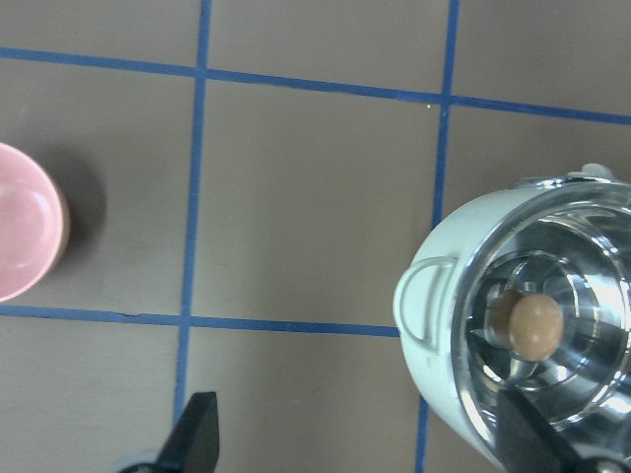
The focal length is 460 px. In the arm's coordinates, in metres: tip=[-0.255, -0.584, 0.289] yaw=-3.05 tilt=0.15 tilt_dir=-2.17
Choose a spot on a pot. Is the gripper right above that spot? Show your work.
Pot: pixel (511, 296)
Where the gripper would land: (302, 300)
Error right in the image ≈ 0.185 m
Error up in the image ≈ 0.006 m
Image right, in the arm's axes = (cos(yaw), sin(yaw)) = (cos(-3.05), sin(-3.05)) = (-0.996, -0.091)
Image up, in the arm's axes = (-sin(yaw), cos(yaw)) = (0.091, -0.996)
Move = error right × image right + error up × image up = 0.185 × (-0.996, -0.091) + 0.006 × (0.091, -0.996) = (-0.184, -0.023) m
Target = tip + move = (-0.255, -0.584) + (-0.184, -0.023) = (-0.439, -0.607) m
Distance to move = √((-0.184)² + (-0.023)²) = 0.185 m
Lined up (within 0.02 m)? 0.185 ≥ 0.02, so no
